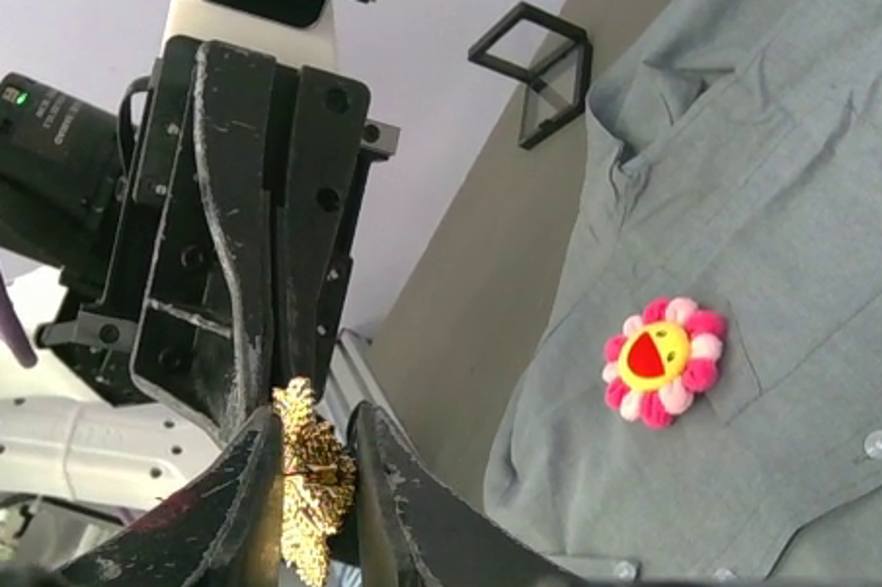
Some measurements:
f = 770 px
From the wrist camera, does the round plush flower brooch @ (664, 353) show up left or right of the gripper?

right

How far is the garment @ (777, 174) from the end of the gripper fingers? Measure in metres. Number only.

0.343

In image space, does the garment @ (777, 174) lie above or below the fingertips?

above

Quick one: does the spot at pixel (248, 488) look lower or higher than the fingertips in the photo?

lower

